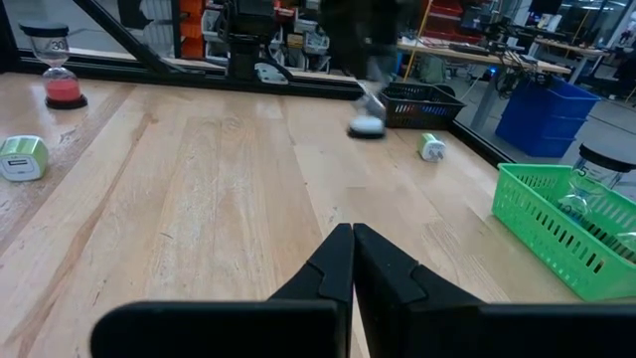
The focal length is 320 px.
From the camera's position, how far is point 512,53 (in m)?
2.46

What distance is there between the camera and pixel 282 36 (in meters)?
2.07

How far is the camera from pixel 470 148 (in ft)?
1.73

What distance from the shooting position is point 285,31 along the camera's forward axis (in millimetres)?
2064

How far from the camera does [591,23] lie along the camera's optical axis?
412.6 centimetres

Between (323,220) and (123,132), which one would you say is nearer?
(323,220)

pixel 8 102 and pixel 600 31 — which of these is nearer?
pixel 8 102

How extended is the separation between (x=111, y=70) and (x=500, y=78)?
2962 millimetres

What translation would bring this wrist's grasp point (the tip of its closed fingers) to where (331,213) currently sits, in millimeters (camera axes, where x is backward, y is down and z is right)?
(-215, 14, 1)

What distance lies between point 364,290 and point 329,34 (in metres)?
0.29

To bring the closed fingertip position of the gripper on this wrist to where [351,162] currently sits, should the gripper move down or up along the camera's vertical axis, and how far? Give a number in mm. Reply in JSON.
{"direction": "up", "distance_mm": 43}

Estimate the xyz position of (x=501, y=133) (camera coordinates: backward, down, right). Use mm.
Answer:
(-3065, -457, 1741)

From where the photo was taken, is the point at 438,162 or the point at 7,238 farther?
the point at 438,162

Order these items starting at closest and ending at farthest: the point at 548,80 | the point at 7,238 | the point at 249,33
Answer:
the point at 7,238 → the point at 249,33 → the point at 548,80

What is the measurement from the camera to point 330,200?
0.34 metres

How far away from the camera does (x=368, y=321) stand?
83 mm

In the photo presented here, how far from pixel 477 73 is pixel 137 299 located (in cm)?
461.7

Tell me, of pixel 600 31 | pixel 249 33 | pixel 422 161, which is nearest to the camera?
pixel 422 161

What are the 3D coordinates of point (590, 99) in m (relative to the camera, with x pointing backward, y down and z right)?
(-2.551, -0.653, 2.173)

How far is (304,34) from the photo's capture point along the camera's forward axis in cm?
203.0

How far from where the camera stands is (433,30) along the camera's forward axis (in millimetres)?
3740

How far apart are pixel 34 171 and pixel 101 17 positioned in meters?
0.32

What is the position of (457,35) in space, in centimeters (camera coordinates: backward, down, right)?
(-371.7, -169.9, 160.5)

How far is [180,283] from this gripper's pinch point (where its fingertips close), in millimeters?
169

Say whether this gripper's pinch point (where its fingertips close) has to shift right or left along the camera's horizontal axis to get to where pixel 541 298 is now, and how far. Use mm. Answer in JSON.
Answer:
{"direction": "right", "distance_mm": 176}

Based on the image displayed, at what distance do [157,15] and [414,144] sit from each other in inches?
92.10

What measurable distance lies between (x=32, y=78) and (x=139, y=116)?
0.714 ft
